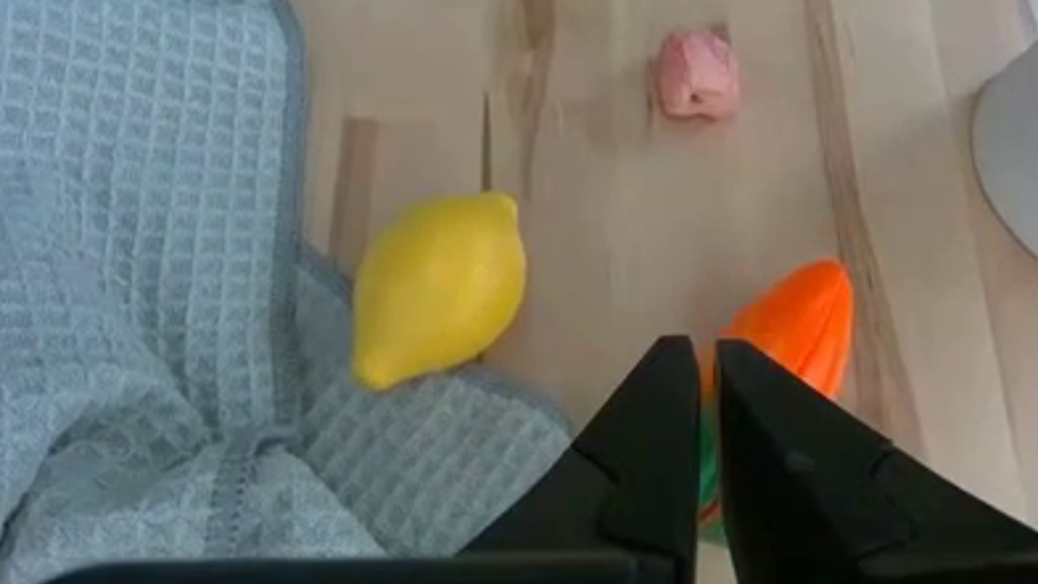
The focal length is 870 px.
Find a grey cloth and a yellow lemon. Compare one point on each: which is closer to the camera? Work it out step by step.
Grey cloth: pixel (85, 402), depth: about 17.2 cm
Yellow lemon: pixel (439, 281), depth: about 22.1 cm
Compare the depths: 17.2 < 22.1
Closer: grey cloth
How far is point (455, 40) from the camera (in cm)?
28.8
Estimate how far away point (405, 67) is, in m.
0.280
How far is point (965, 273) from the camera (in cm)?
30.4
